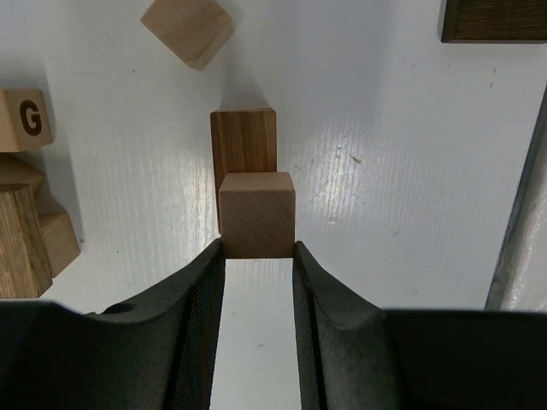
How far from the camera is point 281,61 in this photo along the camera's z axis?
183 millimetres

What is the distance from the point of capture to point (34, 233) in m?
0.171

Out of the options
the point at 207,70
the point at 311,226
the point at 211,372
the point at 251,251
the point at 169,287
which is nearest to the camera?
the point at 169,287

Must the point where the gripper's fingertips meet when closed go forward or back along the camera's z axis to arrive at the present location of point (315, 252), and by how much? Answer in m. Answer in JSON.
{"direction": "forward", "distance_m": 0.073}

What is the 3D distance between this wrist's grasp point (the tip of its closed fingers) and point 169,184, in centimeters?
8.4

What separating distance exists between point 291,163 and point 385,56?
0.259ft

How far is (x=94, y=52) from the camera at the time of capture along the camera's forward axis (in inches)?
6.99

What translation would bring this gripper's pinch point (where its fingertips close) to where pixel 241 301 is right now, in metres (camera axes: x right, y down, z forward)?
(-0.015, 0.047, 0.082)

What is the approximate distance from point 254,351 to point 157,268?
94mm

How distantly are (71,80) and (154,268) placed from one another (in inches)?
4.77

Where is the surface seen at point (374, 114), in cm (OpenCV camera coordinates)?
(6.0, -5.4, 19.4)

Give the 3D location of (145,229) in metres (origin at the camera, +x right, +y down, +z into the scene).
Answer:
(-0.080, 0.014, 0.211)

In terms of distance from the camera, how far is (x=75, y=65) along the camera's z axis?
0.587ft

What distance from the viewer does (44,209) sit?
20.4 centimetres

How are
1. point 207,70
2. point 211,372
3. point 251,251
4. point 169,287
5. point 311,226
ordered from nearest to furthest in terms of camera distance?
1. point 169,287
2. point 211,372
3. point 251,251
4. point 207,70
5. point 311,226

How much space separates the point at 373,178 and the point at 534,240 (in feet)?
0.401

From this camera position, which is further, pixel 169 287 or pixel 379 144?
pixel 379 144

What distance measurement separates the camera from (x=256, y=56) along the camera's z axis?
18.2cm

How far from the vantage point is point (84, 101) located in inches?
7.29

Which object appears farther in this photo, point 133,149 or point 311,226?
point 311,226

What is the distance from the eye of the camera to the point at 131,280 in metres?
0.223

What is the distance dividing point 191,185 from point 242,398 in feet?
0.573

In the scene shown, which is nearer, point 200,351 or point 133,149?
point 200,351

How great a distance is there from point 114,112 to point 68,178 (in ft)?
0.164

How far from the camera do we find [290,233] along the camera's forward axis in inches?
5.46

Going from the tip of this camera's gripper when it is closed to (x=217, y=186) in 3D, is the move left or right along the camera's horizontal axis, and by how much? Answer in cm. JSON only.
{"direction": "left", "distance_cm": 2.0}

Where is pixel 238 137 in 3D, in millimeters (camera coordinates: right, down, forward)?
(-15, -32, 153)
